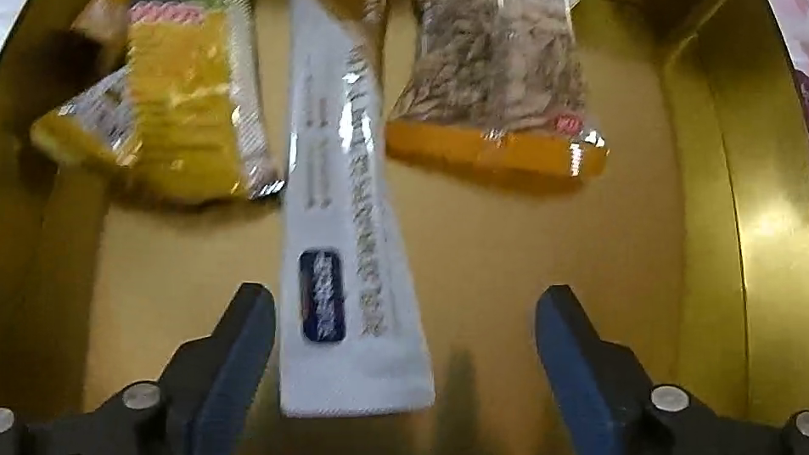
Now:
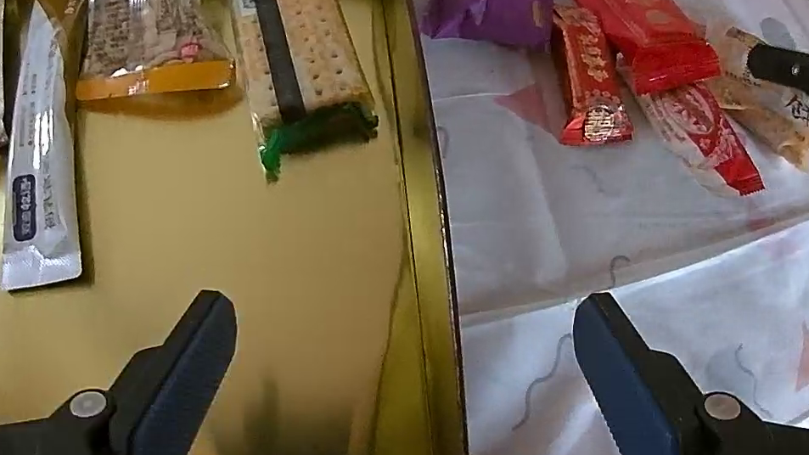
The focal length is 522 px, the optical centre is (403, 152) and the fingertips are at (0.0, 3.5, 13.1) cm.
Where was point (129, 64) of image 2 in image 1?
[478, 119]
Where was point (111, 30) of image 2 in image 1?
[457, 67]
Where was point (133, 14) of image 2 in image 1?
[494, 56]
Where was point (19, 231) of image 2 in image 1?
[314, 329]
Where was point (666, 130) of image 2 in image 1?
out of view
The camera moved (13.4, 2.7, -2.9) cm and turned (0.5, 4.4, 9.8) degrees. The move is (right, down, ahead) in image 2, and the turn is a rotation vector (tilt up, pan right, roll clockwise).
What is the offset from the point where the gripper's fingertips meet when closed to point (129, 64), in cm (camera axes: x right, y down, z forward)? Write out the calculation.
Match in image 1: (478, 119)
Lens distortion: too large to triangulate
Depth ≈ 20.7 cm
Right of the camera ≈ -12.2 cm
Down from the camera ≈ -4.0 cm
Offset = (right, down, depth) - fingertips = (-12.2, -4.0, 20.7) - (0.0, 3.5, 13.1) = (-12.2, -7.5, 7.6) cm
Between the fingers? no
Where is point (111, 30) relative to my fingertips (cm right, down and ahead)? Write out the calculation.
Match in image 1: (457, 67)
Lens distortion: too large to triangulate
Depth ≈ 20.7 cm
Right of the camera ≈ -13.3 cm
Down from the camera ≈ -5.6 cm
Offset = (right, down, depth) - fingertips = (-13.3, -5.6, 20.7) - (0.0, 3.5, 13.1) = (-13.3, -9.1, 7.6) cm
Between the fingers? no
